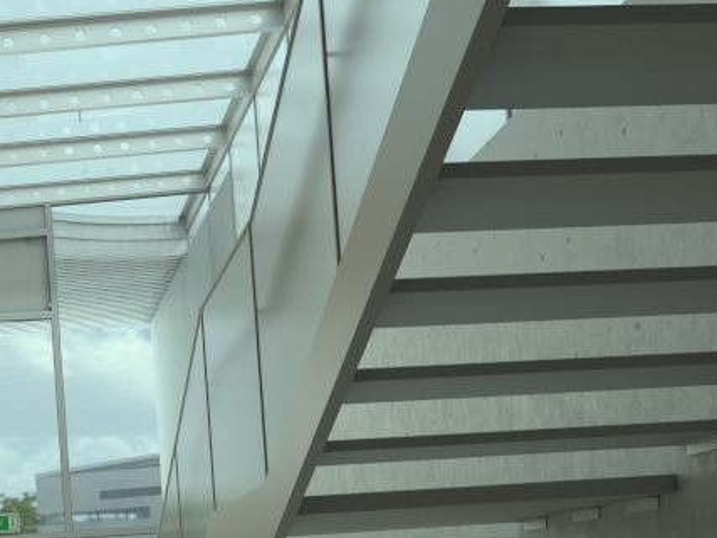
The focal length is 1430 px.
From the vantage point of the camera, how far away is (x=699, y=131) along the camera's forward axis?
5493 mm

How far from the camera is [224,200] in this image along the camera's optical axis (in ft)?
53.8

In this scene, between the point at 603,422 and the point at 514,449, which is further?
the point at 603,422

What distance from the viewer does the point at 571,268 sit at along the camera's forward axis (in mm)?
6618

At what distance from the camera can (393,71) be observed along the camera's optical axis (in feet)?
11.8

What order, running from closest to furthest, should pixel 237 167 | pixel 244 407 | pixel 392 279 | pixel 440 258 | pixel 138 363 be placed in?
pixel 392 279 → pixel 244 407 → pixel 440 258 → pixel 237 167 → pixel 138 363

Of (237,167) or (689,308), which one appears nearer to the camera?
(689,308)

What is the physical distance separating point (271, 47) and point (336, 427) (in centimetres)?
395

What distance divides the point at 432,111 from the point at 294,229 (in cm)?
162

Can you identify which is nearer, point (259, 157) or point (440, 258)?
point (440, 258)

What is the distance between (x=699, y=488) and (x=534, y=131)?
225 cm

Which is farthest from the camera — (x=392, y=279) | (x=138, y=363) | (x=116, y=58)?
(x=138, y=363)

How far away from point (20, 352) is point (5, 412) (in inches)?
29.2

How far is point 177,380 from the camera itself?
1714cm

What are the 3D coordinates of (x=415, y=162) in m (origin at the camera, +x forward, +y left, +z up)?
(3.36, -0.12, 0.23)

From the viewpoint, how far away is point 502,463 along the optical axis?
7.47m

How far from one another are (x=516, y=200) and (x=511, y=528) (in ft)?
12.8

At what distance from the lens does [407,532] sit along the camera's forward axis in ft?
30.3

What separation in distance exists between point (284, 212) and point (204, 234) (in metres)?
12.8

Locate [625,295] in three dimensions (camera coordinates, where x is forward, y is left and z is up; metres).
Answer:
(4.23, -0.75, -0.09)

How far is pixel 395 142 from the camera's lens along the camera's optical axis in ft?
11.6

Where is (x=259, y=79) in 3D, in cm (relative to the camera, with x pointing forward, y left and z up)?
(1414, 96, 172)

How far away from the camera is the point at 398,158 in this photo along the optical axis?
11.5ft
